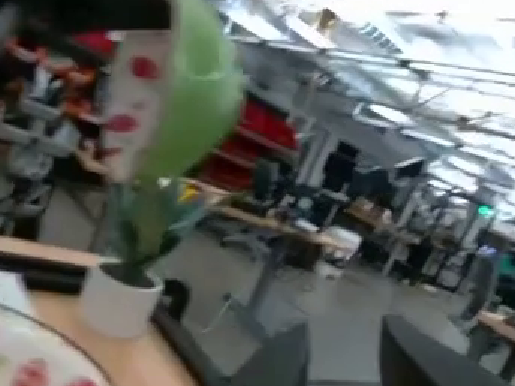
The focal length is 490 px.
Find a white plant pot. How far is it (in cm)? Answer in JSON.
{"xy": [119, 304], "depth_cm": 61.5}
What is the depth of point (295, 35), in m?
5.093
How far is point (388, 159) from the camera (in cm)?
527.4
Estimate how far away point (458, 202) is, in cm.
513.2
